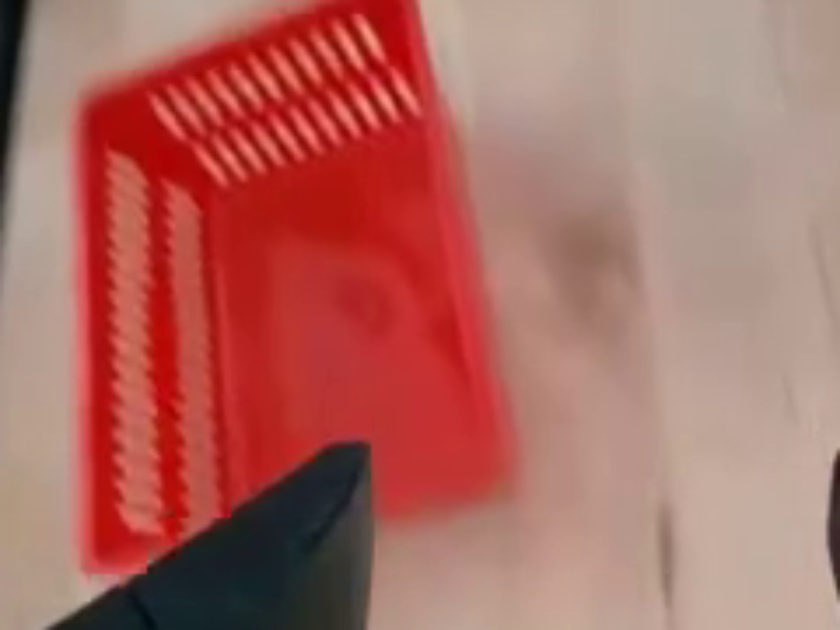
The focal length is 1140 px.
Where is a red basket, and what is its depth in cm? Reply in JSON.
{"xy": [281, 292], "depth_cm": 36.3}
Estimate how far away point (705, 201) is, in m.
0.327
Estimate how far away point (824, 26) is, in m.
0.335
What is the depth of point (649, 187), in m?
0.334
